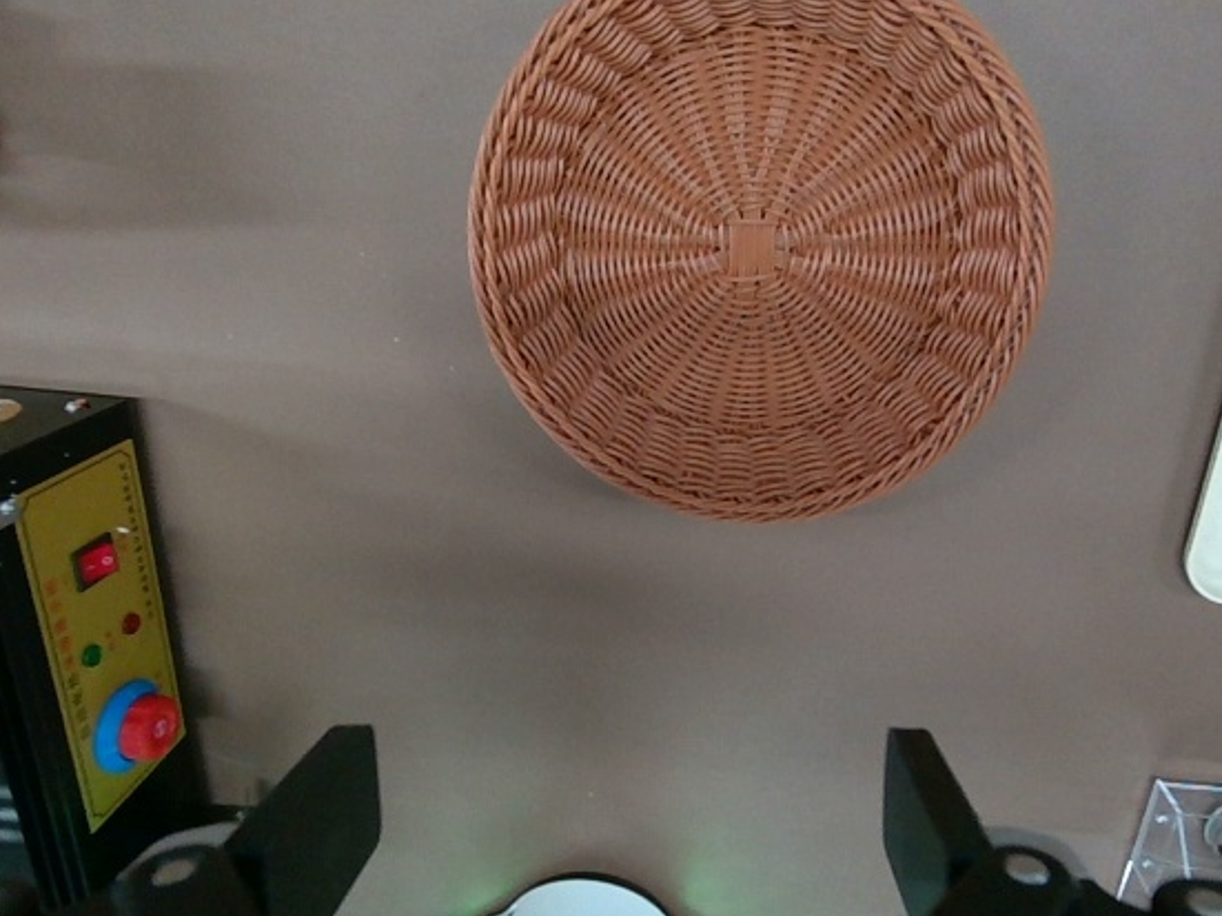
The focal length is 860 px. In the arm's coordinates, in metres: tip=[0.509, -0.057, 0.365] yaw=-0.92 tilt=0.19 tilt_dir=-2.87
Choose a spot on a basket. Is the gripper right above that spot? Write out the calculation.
Basket: pixel (764, 187)
Spot straight below the gripper: (721, 346)
Offset right in the picture ≈ 0.022 m
Offset up in the picture ≈ 0.087 m
Picture right, in the arm's axes = (cos(yaw), sin(yaw)) = (cos(-0.92), sin(-0.92)) = (0.606, -0.796)
Picture up, in the arm's axes = (-sin(yaw), cos(yaw)) = (0.796, 0.606)
Move = offset right × picture right + offset up × picture up = 0.022 × (0.606, -0.796) + 0.087 × (0.796, 0.606) = (0.083, 0.035) m
Target = tip + move = (0.509, -0.057) + (0.083, 0.035) = (0.592, -0.022) m
Distance to move = √(0.083² + 0.035²) = 0.090 m
Lined up (within 0.02 m)? 0.090 ≥ 0.02, so no
